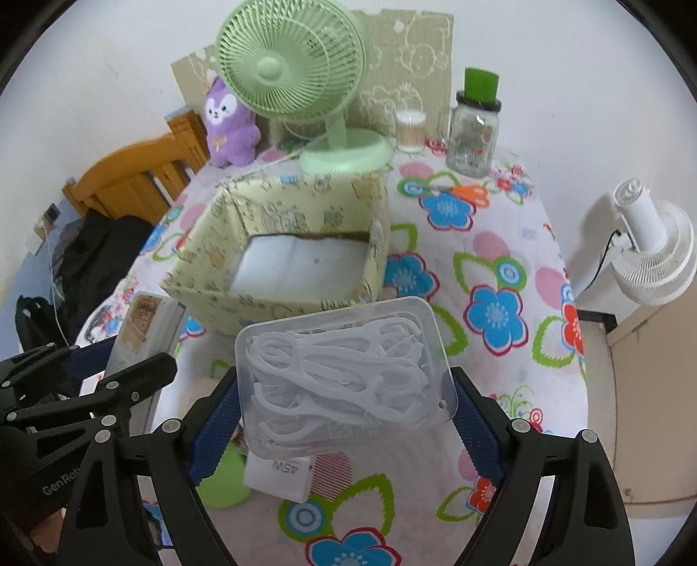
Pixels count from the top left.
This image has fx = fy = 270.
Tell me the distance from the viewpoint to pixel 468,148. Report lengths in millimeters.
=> 341 millimeters.
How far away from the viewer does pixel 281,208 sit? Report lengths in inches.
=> 11.5 inches.
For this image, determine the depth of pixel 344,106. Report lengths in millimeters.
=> 294 millimeters.
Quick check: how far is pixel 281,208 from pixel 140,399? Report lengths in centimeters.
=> 25.1 centimeters.
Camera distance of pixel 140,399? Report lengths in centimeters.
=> 9.5 centimeters.
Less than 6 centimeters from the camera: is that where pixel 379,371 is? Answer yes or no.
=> No.
